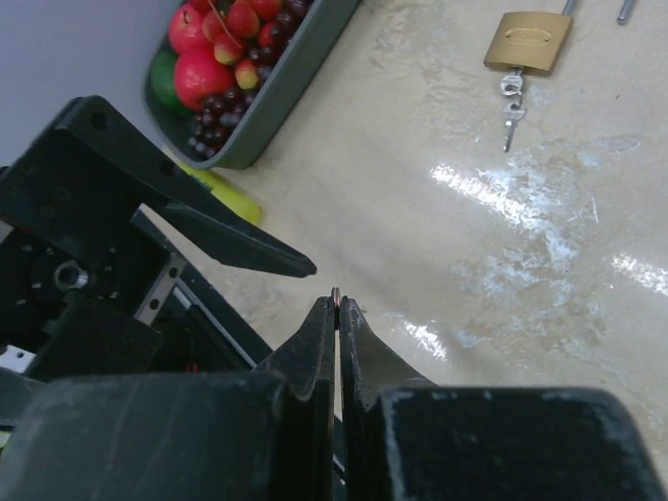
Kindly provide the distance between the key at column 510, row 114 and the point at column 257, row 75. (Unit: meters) 0.303
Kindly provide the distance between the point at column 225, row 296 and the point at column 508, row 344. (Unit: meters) 0.342
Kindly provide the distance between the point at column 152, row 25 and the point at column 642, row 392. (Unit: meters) 0.703
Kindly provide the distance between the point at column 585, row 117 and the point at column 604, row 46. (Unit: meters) 0.057
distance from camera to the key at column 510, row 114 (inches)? 13.8
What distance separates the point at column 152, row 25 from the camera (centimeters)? 57.8
